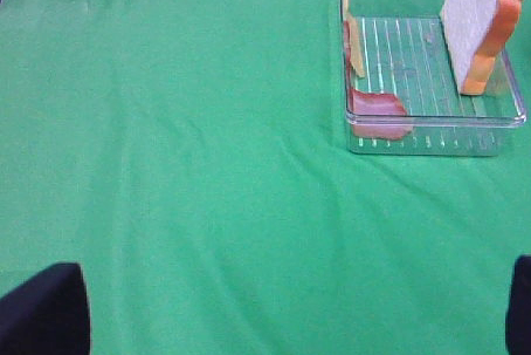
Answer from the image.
(1) Which half of the photo would you search to find the bread slice at (x=482, y=6), left or right?
Solution: Right.
(2) In the camera image, which side of the bread slice at (x=482, y=6), right or left, is the one farther from the gripper?
Solution: Right.
